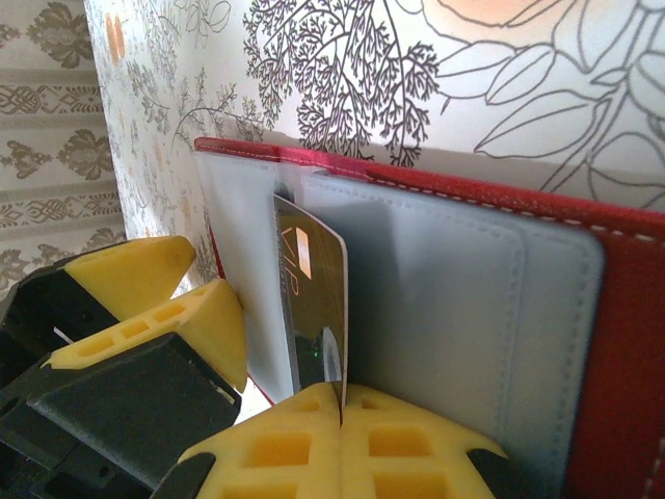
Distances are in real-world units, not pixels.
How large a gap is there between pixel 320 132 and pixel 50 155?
557mm

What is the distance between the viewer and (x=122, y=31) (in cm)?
28.0

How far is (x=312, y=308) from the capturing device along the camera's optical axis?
0.340 feet

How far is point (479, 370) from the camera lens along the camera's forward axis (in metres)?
0.067

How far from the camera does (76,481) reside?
116 mm

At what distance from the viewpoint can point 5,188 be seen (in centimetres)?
50.2

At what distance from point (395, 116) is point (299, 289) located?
2.08 inches

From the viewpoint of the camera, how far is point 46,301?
195 millimetres

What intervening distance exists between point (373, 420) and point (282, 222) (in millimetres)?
60

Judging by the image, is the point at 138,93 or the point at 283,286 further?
the point at 138,93

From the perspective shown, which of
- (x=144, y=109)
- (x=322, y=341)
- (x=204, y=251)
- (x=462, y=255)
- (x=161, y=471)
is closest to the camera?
(x=462, y=255)

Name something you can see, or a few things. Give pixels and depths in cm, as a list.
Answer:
- red leather wallet [468,281]: 6.5 cm
- thin glossy black card [312,303]: 10.3 cm

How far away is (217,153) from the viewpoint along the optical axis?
0.154 m

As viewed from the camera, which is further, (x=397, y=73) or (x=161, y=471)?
(x=161, y=471)

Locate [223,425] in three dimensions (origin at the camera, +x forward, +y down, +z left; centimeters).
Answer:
(13.1, 5.7, 3.6)

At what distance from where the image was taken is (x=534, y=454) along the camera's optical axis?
0.063m

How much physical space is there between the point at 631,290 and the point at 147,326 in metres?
0.127

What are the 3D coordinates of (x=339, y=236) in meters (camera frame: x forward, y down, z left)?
(0.084, -0.003, -0.001)
